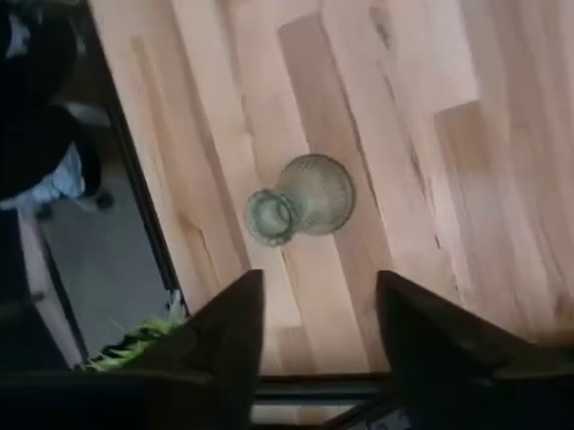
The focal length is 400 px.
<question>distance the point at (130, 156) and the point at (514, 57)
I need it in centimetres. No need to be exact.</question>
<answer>35 cm</answer>
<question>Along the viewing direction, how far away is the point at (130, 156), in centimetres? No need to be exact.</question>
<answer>41 cm</answer>
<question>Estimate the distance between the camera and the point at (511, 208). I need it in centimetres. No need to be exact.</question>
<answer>28 cm</answer>
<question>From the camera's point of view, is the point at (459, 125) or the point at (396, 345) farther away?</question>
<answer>the point at (459, 125)</answer>
